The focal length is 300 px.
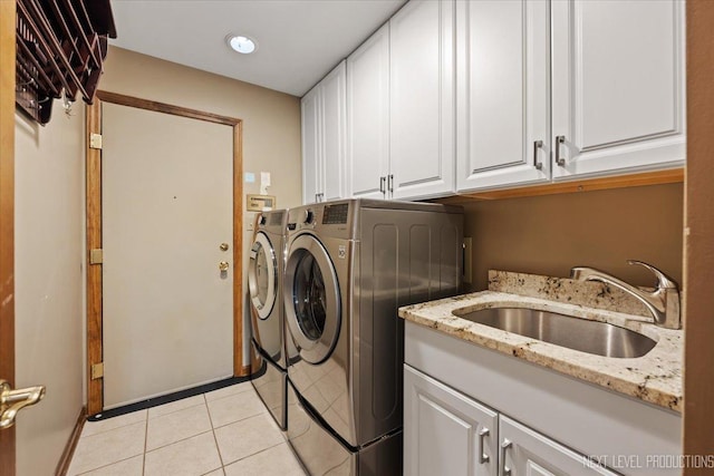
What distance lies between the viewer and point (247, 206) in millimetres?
2521

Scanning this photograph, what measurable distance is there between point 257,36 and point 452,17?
1.22m

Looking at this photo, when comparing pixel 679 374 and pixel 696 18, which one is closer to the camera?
pixel 696 18

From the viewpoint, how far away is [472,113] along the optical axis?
4.22ft

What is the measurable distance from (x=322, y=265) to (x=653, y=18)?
1.32 meters

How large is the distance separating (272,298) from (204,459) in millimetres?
908

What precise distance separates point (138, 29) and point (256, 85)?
0.86 meters

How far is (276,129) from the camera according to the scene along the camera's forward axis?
8.69 feet

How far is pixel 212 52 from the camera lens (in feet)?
6.85

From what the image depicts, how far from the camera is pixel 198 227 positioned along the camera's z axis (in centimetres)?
233

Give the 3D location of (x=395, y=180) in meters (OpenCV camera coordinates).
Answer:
(0.21, -0.32, 1.68)

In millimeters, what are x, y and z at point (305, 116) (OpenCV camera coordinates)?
(-453, -1061, 2645)

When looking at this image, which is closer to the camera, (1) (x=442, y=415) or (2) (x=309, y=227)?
(1) (x=442, y=415)

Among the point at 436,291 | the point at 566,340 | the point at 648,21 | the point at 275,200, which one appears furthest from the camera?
the point at 275,200

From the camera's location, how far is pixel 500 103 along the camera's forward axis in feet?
3.88

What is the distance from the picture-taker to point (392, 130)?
5.55ft

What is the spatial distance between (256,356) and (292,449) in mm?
793

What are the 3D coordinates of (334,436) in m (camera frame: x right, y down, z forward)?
(-0.10, 0.86, 1.32)

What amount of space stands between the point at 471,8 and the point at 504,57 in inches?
12.1

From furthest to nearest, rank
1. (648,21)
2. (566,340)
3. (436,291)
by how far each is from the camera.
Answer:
1. (436,291)
2. (566,340)
3. (648,21)

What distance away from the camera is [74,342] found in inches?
68.9

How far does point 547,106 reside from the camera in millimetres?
1055

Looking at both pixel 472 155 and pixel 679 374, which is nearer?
pixel 679 374
